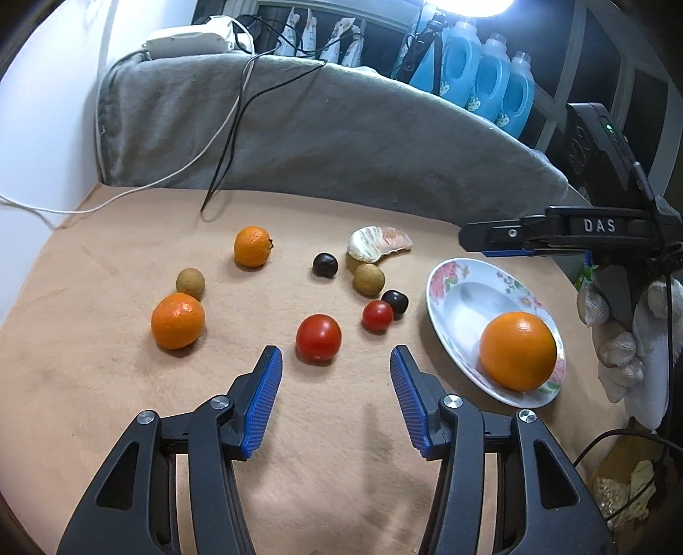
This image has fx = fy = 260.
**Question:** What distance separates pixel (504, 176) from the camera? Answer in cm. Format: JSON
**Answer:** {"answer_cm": 34.8}

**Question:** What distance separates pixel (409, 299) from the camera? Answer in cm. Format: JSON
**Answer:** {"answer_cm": 25.0}

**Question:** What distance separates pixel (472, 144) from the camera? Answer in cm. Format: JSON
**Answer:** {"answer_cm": 31.1}

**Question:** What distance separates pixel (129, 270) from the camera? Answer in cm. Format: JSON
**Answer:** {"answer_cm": 18.6}

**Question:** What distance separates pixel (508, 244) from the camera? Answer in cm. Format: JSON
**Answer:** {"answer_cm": 13.8}

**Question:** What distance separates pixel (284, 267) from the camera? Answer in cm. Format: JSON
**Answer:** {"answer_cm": 24.1}

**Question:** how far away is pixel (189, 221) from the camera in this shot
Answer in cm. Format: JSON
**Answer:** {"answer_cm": 25.6}

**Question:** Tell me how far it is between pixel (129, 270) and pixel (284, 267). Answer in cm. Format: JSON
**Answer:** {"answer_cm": 15.3}

